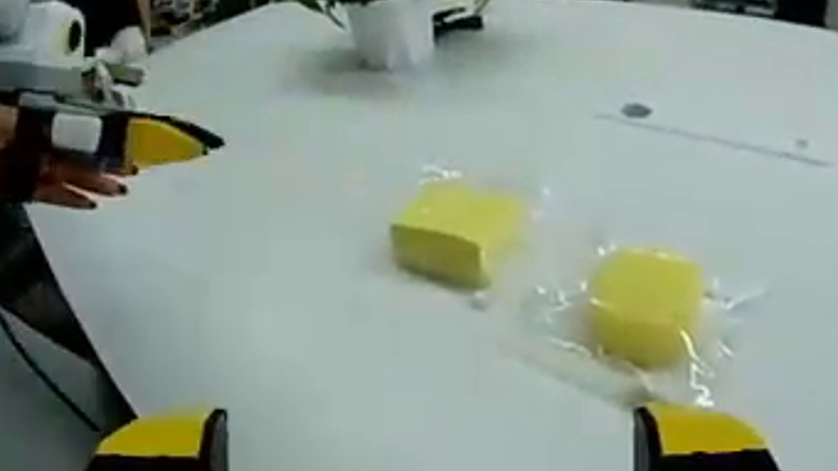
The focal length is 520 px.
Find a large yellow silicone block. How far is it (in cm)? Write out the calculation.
Location: (457, 230)
Opposite edges: (398, 217), (508, 246)
Span in pixels = sqrt((508 - 398)^2 + (246 - 217)^2) = 114 px
Real span ≈ 9.1 cm
Depth = focal length * real span / span in pixels = 520 * 9.1 / 114 = 41.5 cm
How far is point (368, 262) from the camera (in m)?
0.45
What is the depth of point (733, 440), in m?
0.08
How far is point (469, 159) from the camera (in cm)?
58.2
